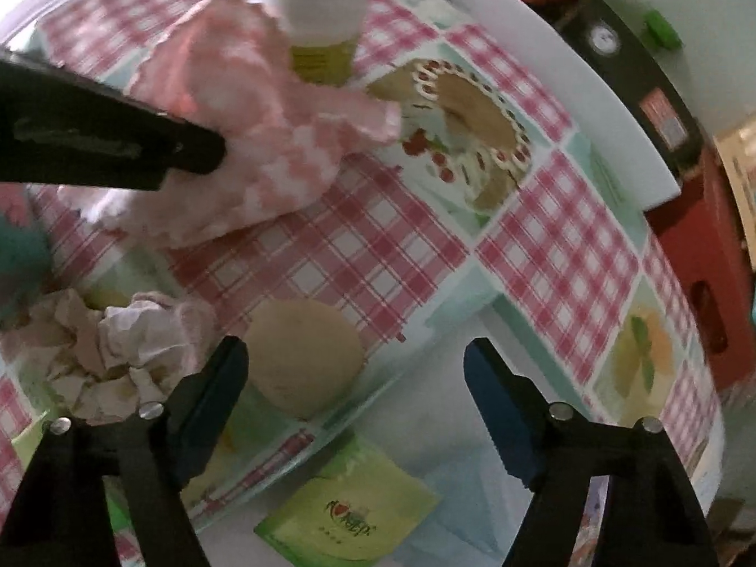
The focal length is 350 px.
### For my lab report, what is the width of the round tan sponge, in mm? Answer in a sentence.
To fit around the round tan sponge, the fingers should spread 51 millimetres.

### From the camera, how far is the crumpled pale pink cloth, in mm? Answer in a sentence.
The picture puts the crumpled pale pink cloth at a depth of 112 millimetres.

### Okay, the mint-rimmed white tray versus the round tan sponge: which one's closer to the camera? Answer in a sentence.
Between the mint-rimmed white tray and the round tan sponge, the one more in the foreground is the round tan sponge.

